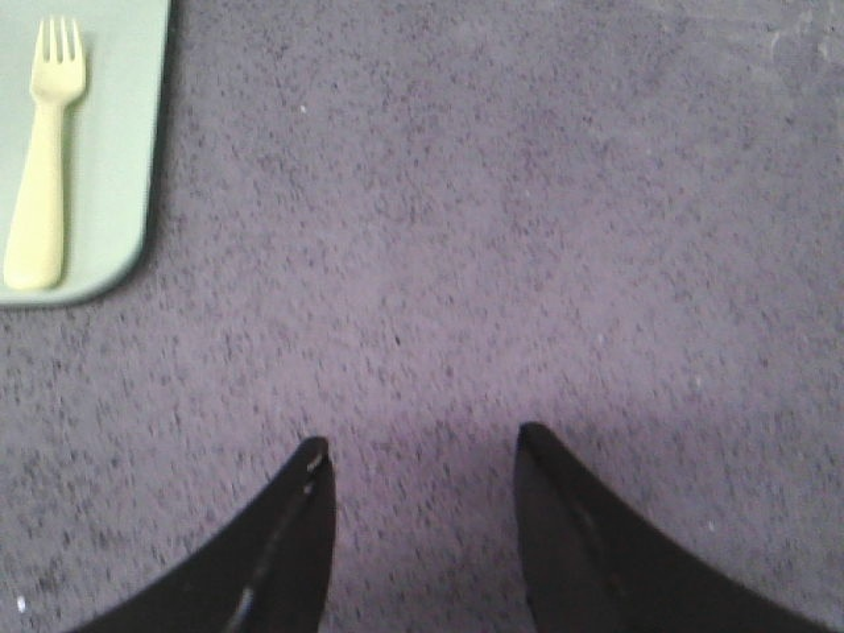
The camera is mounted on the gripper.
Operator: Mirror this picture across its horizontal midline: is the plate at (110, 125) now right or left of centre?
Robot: Left.
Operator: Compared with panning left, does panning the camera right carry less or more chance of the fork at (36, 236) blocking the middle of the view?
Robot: Less.
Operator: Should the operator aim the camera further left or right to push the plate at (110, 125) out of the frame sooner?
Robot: Right.
